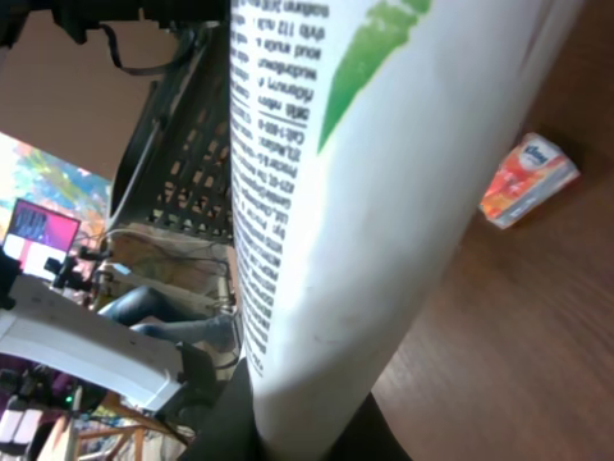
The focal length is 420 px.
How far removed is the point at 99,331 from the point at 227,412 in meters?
0.411

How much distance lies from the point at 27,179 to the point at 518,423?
8.711 feet

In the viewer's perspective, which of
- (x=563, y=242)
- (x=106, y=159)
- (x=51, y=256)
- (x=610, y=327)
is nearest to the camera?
(x=610, y=327)

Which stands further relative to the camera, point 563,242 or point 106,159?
point 106,159

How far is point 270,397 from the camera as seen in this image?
2.56 inches

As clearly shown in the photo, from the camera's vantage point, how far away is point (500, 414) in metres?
0.333

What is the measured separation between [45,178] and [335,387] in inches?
107.07

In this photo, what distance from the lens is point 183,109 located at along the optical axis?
0.490m

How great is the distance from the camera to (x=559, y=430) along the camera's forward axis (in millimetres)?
297

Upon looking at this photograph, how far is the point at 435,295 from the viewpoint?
1.395 feet

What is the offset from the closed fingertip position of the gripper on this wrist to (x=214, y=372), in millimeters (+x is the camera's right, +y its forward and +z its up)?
(-108, 402, -136)

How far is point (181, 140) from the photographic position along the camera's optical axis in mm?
506

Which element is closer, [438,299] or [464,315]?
[464,315]

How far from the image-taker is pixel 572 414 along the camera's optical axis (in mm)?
295

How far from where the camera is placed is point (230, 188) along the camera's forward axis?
1.819ft

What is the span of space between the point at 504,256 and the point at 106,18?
375 millimetres

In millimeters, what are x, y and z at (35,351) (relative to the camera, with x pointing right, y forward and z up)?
(-257, 379, -114)

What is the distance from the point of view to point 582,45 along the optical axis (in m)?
0.395

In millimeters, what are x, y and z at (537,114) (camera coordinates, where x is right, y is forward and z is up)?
(223, 407, 112)

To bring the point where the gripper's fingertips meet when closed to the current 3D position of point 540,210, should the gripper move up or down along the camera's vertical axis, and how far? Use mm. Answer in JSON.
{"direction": "up", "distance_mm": 52}

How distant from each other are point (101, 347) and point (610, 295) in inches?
17.51

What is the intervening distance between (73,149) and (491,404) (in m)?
1.026

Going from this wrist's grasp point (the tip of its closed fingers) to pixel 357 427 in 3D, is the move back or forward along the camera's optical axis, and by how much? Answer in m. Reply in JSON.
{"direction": "back", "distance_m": 0.031}

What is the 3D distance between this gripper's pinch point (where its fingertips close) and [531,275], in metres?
0.323

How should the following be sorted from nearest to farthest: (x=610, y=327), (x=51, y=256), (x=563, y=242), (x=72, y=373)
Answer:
(x=610, y=327) < (x=563, y=242) < (x=72, y=373) < (x=51, y=256)

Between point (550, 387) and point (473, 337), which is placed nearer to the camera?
point (550, 387)

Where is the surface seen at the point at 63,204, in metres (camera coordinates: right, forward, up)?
(-1.444, 2.391, 0.155)
